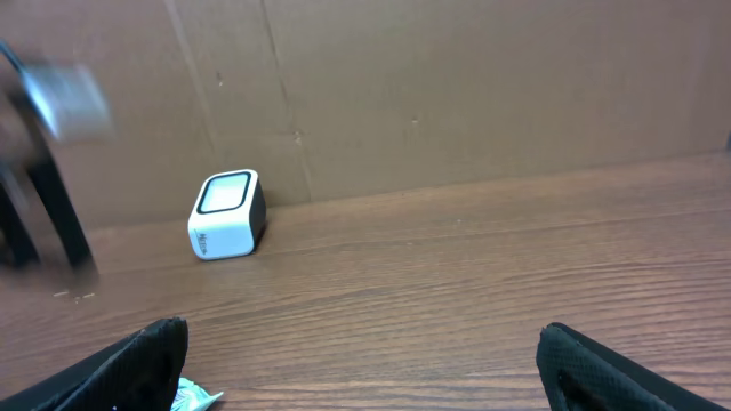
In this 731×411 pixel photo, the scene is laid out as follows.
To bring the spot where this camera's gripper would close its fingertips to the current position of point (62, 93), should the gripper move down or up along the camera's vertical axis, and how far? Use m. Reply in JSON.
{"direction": "up", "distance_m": 0.109}

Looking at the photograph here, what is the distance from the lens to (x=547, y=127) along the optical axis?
57.9 cm

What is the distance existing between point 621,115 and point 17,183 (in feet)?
2.287

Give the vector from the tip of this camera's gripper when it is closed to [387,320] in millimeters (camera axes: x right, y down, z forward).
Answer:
(25, 79, 268)

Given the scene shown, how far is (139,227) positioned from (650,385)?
0.780 meters

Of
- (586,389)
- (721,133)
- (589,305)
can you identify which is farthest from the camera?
(721,133)

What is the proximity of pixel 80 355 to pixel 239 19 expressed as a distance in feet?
1.559

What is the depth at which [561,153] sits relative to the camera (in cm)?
59.5

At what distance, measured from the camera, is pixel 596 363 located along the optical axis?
7.2 cm

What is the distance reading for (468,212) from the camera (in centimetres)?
53.0

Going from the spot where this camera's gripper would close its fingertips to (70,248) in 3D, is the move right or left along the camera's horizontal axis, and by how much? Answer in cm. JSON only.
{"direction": "left", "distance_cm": 16.3}

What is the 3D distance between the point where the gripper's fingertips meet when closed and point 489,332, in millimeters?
269

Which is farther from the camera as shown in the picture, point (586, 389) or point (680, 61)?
point (680, 61)

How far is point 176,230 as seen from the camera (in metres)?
0.649

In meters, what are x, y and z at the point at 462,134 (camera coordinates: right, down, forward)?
(0.160, -0.112, 0.594)

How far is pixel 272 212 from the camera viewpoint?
64.7cm

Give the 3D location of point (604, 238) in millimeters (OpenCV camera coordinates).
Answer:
(280, 39, 423)

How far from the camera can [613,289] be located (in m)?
0.349

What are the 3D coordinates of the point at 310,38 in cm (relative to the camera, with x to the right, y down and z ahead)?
(-7.7, -24.7, 54.9)

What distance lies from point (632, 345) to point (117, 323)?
0.519m

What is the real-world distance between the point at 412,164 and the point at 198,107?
1.203 ft

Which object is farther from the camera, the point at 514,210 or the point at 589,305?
the point at 514,210

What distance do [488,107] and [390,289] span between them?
1.111 feet

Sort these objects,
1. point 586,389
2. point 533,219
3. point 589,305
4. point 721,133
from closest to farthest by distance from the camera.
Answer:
point 586,389, point 589,305, point 533,219, point 721,133

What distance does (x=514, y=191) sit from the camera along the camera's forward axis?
0.566 meters

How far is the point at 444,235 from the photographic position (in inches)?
19.13

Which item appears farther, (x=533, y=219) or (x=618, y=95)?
(x=618, y=95)
